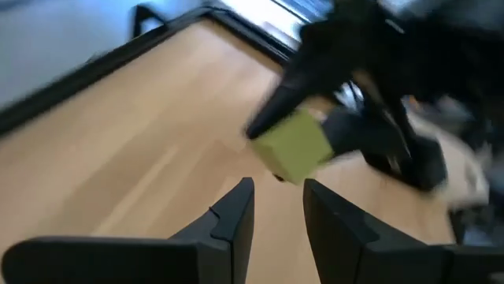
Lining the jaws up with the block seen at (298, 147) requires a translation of 1.5 cm right and 0.5 cm up.
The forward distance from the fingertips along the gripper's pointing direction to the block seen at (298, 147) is 3.7 cm.
